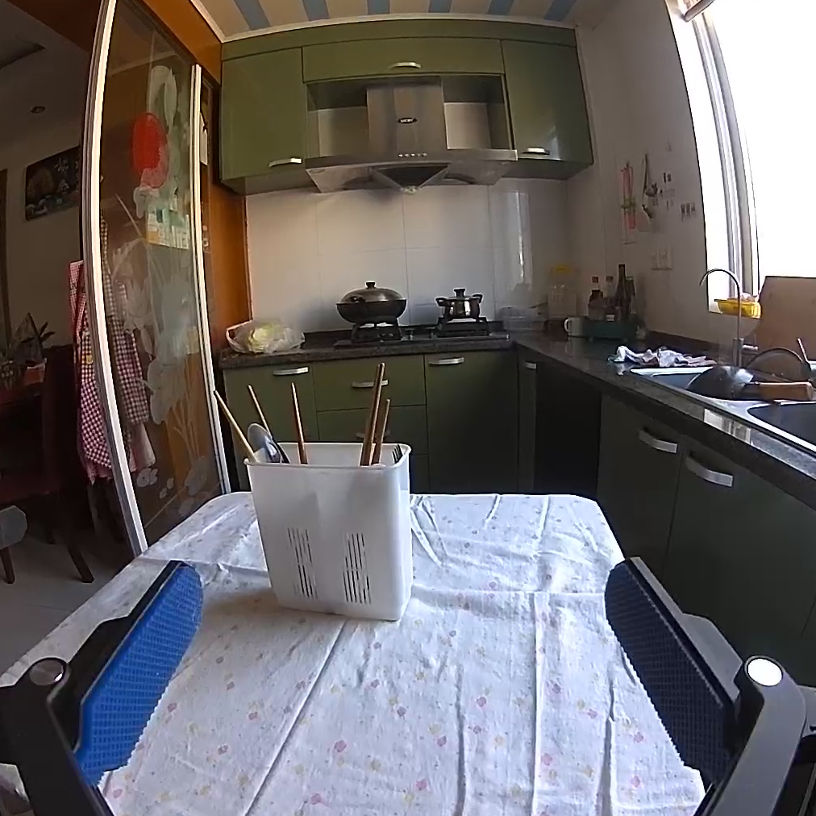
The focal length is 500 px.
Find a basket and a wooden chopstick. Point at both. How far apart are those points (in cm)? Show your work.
Basket: pixel (331, 518), depth ≈ 42.2 cm
Wooden chopstick: pixel (368, 439), depth ≈ 45.4 cm
Gap in the image plane ≈ 7.5 cm
Depth gap = 45.4 - 42.2 = 3.2 cm
Straight-line distance = √(gap in the image plane² + depth gap²) = √(7.5² + 3.2²) = 8.2 cm
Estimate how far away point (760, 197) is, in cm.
115.9
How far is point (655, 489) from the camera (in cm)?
91.0
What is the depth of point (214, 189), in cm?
204.4
